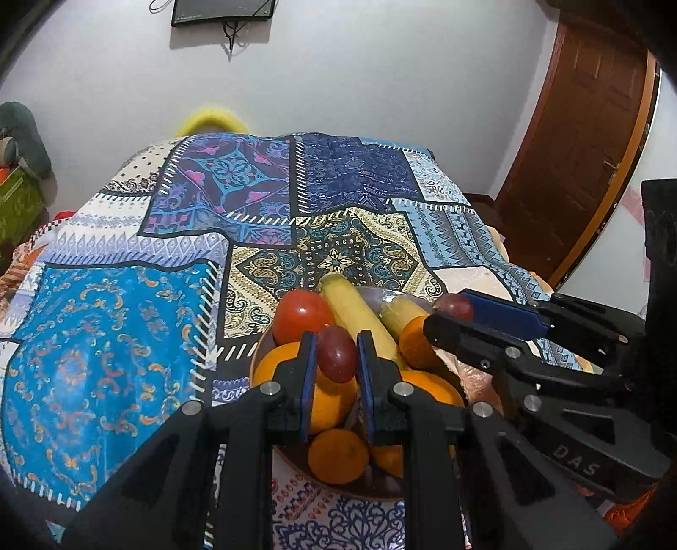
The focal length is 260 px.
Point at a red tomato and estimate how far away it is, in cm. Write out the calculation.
Position in the image: (301, 310)
Endpoints: (272, 325), (326, 302)
Span in the image = √((326 - 272)² + (325 - 302)²) = 59 px
Physical span ≈ 4.2 cm
Distance = focal length × physical span / span in the image = 260 × 4.2 / 59 = 18.5 cm
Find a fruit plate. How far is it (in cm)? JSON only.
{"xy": [375, 484], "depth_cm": 11.6}
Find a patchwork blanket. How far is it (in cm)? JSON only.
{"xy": [144, 310], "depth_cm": 18.1}
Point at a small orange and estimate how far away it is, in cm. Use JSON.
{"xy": [337, 455], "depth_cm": 11.0}
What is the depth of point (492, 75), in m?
1.068
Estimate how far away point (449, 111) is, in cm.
122.0
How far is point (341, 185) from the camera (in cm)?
37.0
